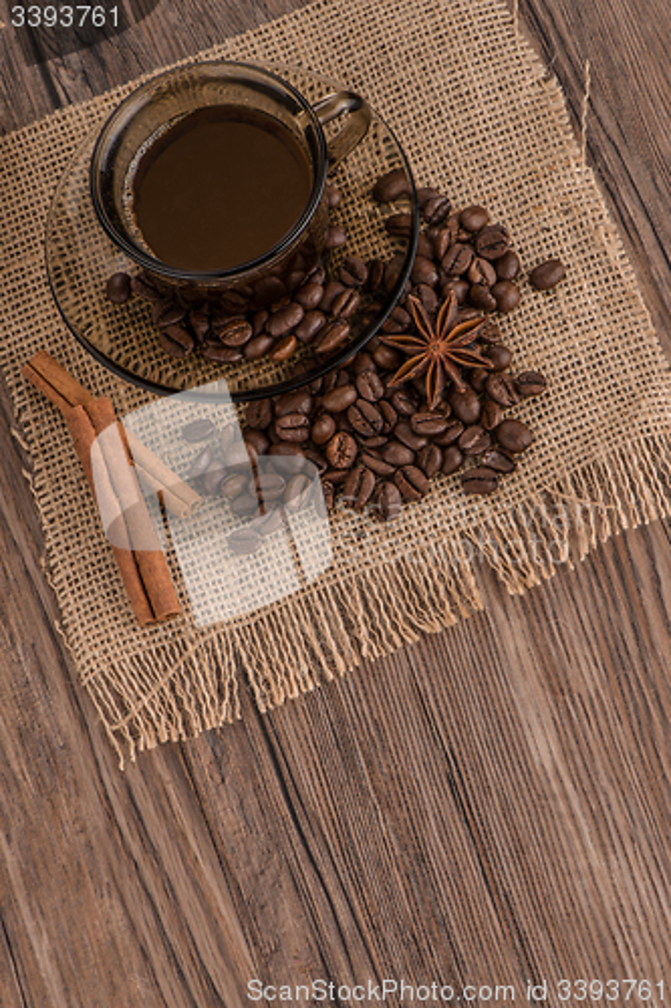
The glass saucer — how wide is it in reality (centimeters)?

13.4

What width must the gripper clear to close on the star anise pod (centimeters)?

4.1

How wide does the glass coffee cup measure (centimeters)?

8.5

